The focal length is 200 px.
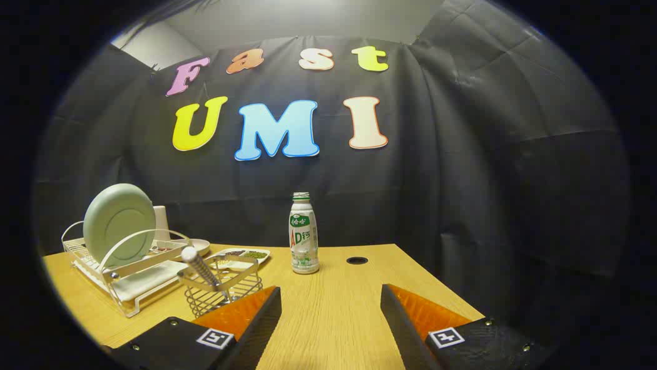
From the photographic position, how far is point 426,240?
2.385 ft

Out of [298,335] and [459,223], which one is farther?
[459,223]

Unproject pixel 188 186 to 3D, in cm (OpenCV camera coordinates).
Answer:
(-60.9, -1.1, 74.8)

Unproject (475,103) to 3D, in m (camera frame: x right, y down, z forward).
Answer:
(0.535, -0.373, 0.563)

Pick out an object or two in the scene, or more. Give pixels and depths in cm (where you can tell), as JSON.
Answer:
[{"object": "table", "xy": [330, 350], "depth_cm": 14.6}, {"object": "pale green plate", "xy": [119, 225]}, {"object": "white wire dish rack", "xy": [116, 270]}, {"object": "spoon", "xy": [199, 265], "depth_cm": 14.2}, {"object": "small wire basket", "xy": [224, 288]}, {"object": "shallow tray", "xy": [243, 256]}]

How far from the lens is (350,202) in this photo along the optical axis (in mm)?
781

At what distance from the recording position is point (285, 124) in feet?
2.742

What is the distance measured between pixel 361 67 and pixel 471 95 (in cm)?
61.0

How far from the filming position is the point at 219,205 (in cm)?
74.5

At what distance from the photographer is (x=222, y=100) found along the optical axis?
2.781 ft

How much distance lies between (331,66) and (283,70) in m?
0.250

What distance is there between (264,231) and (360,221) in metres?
0.369

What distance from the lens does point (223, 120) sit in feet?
2.701

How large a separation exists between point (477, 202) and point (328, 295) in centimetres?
58.8

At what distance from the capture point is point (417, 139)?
0.823 meters

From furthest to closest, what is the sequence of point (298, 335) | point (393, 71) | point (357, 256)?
point (393, 71), point (357, 256), point (298, 335)

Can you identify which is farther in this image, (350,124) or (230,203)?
(350,124)

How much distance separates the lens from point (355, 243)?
75.0cm
